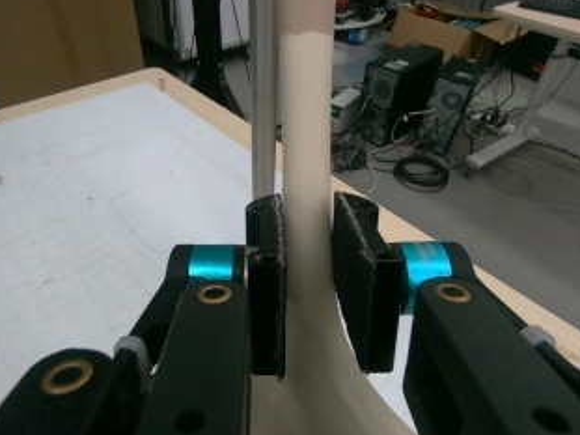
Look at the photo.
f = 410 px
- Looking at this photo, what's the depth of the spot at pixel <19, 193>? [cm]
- 54.8 centimetres
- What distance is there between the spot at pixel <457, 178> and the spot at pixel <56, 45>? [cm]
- 192.3 centimetres
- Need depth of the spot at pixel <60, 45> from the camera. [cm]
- 184.2 centimetres
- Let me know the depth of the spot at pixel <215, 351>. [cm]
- 5.4 centimetres
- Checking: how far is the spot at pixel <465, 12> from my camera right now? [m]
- 2.580 metres
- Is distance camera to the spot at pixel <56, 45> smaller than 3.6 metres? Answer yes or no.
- Yes
